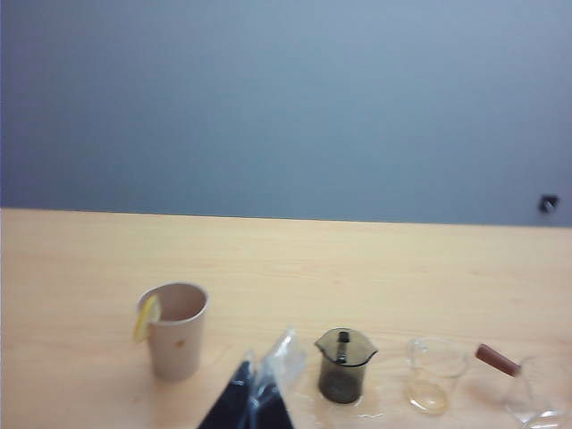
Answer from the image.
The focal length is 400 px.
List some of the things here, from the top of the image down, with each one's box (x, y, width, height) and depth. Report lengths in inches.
- small black object: [538, 195, 21, 18], 84.6 in
- beige cup: [138, 282, 70, 99], 17.1 in
- lemon slice: [133, 295, 28, 48], 16.3 in
- small black object: [315, 328, 62, 76], 18.2 in
- clear glass cup: [405, 338, 63, 77], 18.3 in
- brown cylindrical stick: [475, 344, 45, 33], 18.9 in
- clear glass cup: [504, 355, 68, 74], 18.9 in

